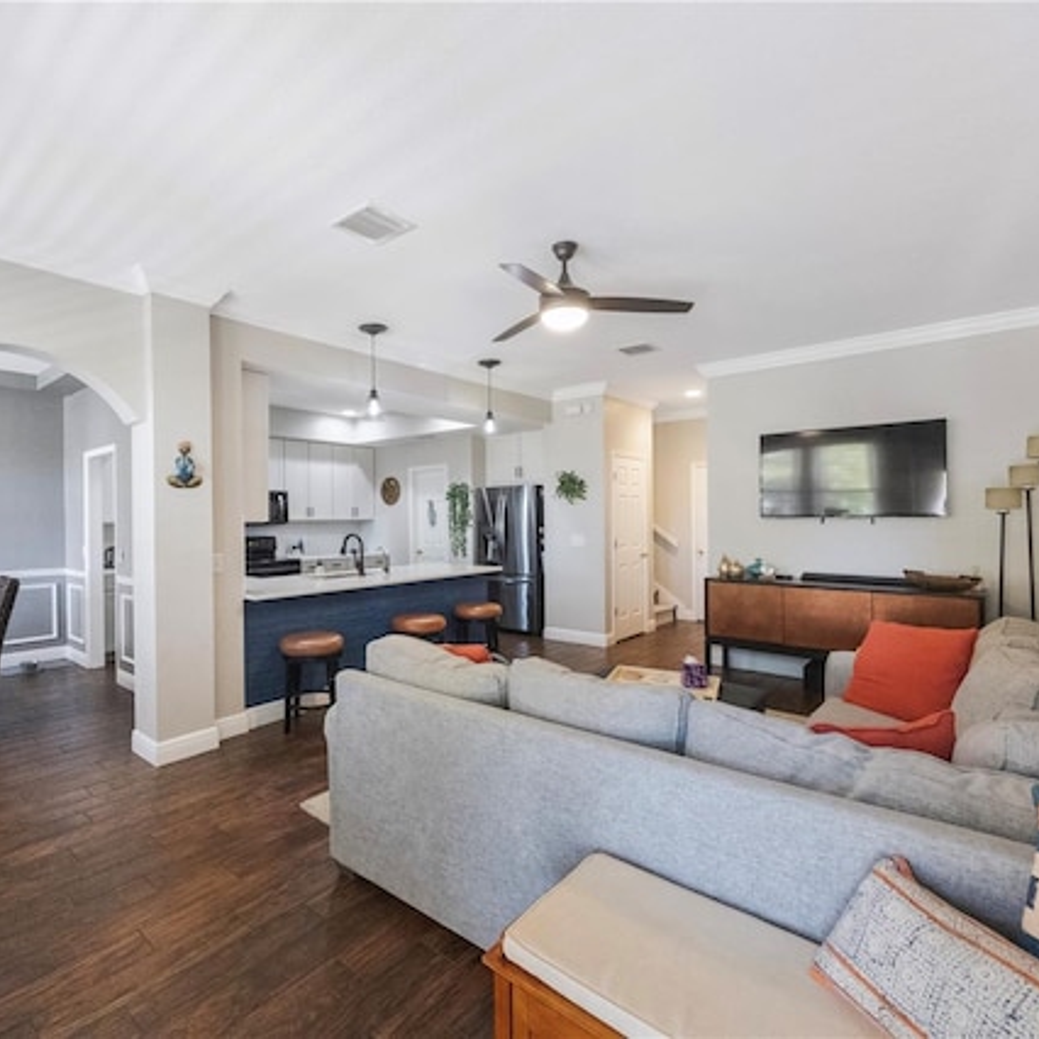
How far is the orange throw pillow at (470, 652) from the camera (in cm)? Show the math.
Opposite edges: (444, 650), (490, 650)
True size ≈ 20.4 cm
Apparent size = 490 - 444 = 46 px
Focal length ≈ 620 px
Distance = focal length · true size / apparent size = 620 · 20.4 / 46 = 275.0 cm
